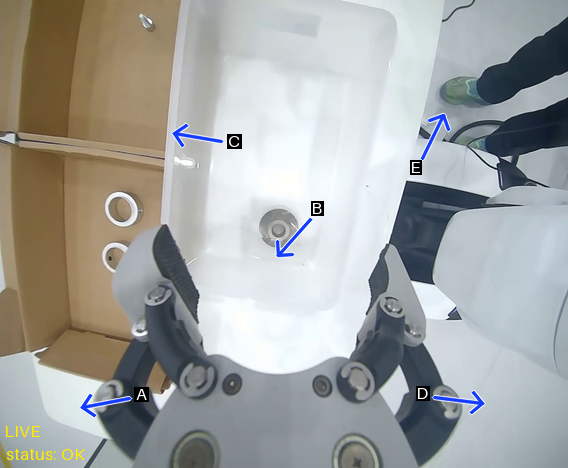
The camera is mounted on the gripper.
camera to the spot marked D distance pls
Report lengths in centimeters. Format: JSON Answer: {"estimate_cm": 117.3}
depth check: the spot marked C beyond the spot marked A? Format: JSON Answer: {"estimate": false}
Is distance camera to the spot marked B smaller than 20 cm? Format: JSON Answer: {"estimate": false}
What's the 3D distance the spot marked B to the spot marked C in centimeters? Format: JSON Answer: {"estimate_cm": 20.0}
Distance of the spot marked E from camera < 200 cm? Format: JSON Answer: {"estimate": true}
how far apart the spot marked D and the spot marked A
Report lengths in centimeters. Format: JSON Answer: {"estimate_cm": 197.9}
